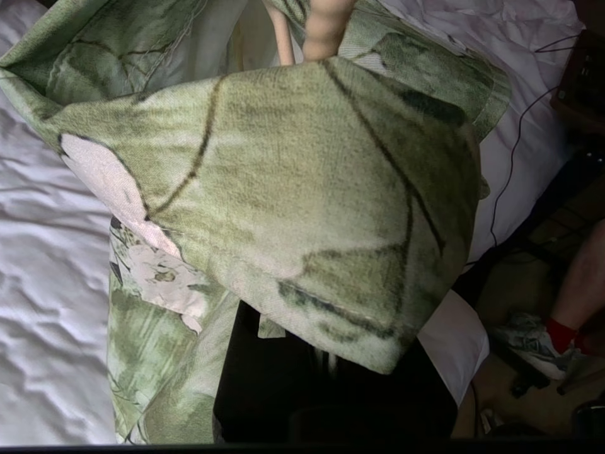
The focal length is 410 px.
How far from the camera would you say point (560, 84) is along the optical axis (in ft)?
2.910

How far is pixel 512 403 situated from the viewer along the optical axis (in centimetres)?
122.3

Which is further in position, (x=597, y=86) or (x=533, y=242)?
(x=533, y=242)

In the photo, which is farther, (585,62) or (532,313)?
(532,313)

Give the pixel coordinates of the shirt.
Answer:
(302,207)

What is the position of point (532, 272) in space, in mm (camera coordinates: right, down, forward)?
(847, 170, 1582)

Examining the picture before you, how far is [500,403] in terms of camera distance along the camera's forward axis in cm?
121.6

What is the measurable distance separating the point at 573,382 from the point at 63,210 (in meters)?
1.446

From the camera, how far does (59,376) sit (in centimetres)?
42.1

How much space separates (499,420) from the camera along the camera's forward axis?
118.3 centimetres

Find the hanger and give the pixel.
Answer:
(324, 31)

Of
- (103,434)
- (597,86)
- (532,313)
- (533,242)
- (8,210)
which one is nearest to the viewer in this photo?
(103,434)

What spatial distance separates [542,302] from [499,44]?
2.869ft

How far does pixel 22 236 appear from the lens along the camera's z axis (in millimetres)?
507

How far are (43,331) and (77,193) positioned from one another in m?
0.218

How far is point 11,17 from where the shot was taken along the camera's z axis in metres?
0.808

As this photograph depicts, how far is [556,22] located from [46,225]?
5.849ft

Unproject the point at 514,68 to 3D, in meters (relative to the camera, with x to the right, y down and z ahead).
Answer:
(0.586, -0.442, 1.191)

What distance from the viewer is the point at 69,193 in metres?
0.572
